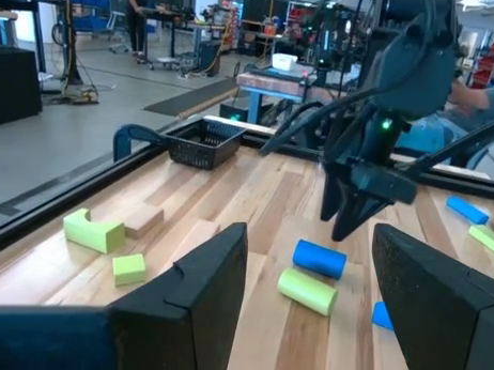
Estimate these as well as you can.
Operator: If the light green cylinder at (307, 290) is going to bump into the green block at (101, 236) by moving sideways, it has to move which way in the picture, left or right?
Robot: left
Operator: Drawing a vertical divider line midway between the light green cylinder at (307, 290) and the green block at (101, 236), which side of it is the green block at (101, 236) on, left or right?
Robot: left
